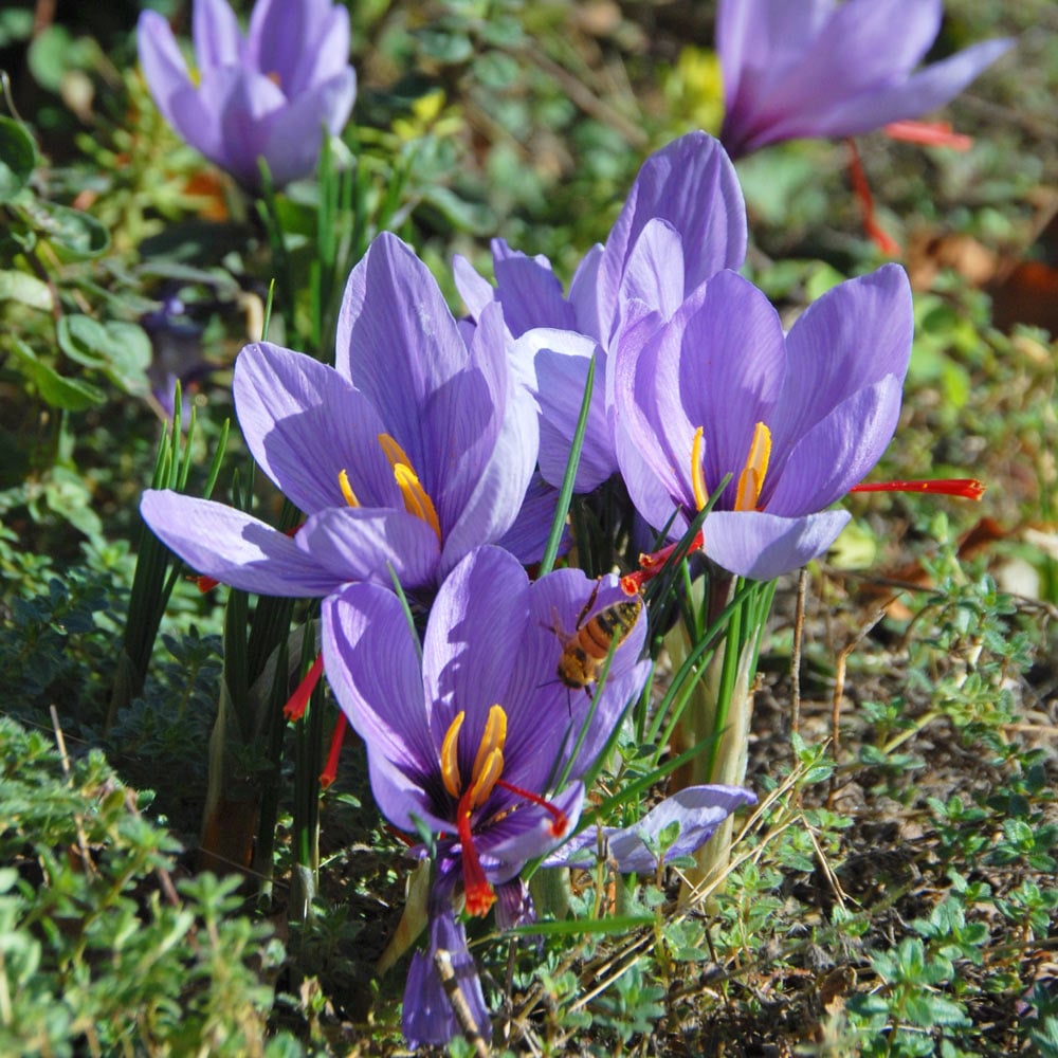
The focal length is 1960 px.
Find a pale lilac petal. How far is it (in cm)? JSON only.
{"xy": [719, 378], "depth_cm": 25.1}
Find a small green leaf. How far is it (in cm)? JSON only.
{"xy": [55, 382], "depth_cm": 33.0}
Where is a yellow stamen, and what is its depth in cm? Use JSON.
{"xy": [409, 484], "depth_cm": 24.5}
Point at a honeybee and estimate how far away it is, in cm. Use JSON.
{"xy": [594, 640], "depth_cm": 22.8}
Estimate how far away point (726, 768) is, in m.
0.26
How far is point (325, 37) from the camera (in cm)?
37.7
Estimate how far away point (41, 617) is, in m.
0.28
